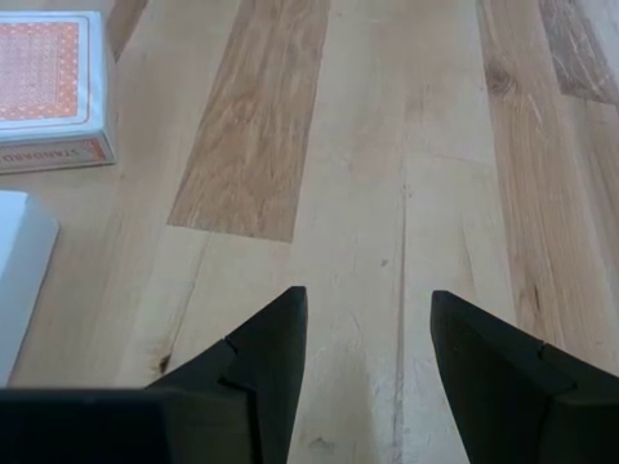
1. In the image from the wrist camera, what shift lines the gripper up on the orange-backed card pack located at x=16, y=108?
left 12.1 cm, up 4.5 cm
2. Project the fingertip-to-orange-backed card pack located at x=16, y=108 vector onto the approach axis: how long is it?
about 5.6 cm
